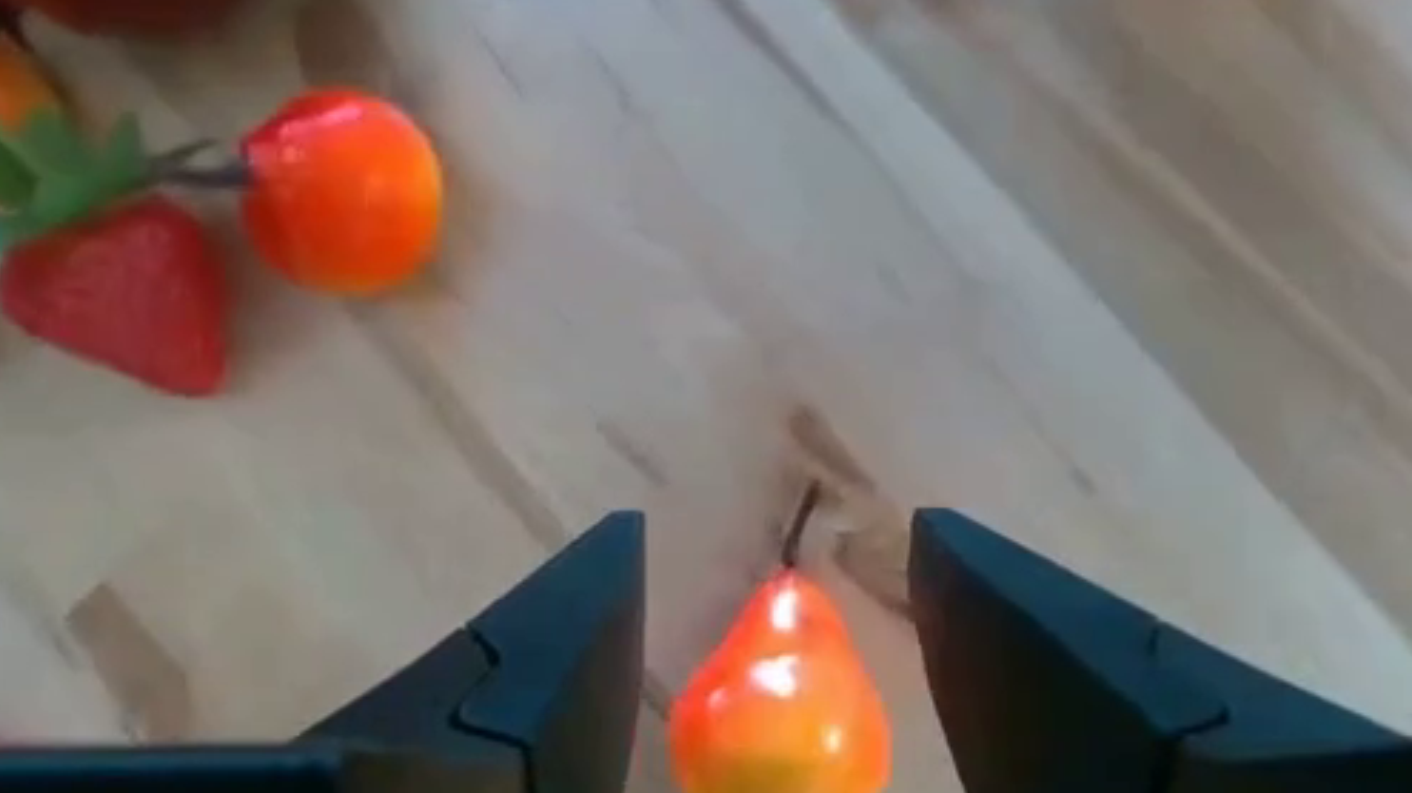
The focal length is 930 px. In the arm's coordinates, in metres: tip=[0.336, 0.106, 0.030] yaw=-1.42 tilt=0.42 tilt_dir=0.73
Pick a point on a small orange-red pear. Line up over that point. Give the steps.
Small orange-red pear: at (777, 697)
Spot straight below the gripper: (828, 500)
Offset right in the image ≈ -0.005 m
Offset up in the image ≈ -0.024 m
Image right, in the arm's axes = (cos(yaw), sin(yaw)) = (cos(-1.42), sin(-1.42)) = (0.150, -0.989)
Image up, in the arm's axes = (-sin(yaw), cos(yaw)) = (0.989, 0.150)
Move = offset right · image right + offset up · image up = -0.005 · (0.150, -0.989) + (-0.024) · (0.989, 0.150) = (-0.024, 0.001) m
New position = tip + move = (0.336, 0.106) + (-0.024, 0.001) = (0.312, 0.107) m
Distance to move = √((-0.024)² + 0.001²) = 0.024 m
Lined up before moving (within 0.02 m)? 0.024 ≥ 0.02, so no
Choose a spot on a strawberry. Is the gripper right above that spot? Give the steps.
Strawberry: at (115, 292)
Spot straight below the gripper: (828, 500)
Offset right in the image ≈ -0.106 m
Offset up in the image ≈ 0.032 m
Image right, in the arm's axes = (cos(yaw), sin(yaw)) = (cos(-1.42), sin(-1.42)) = (0.150, -0.989)
Image up, in the arm's axes = (-sin(yaw), cos(yaw)) = (0.989, 0.150)
Move = offset right · image right + offset up · image up = -0.106 · (0.150, -0.989) + 0.032 · (0.989, 0.150) = (0.016, 0.110) m
New position = tip + move = (0.336, 0.106) + (0.016, 0.110) = (0.352, 0.216) m
Distance to move = √(0.016² + 0.110²) = 0.111 m
Lined up (within 0.02 m)? 0.111 ≥ 0.02, so no
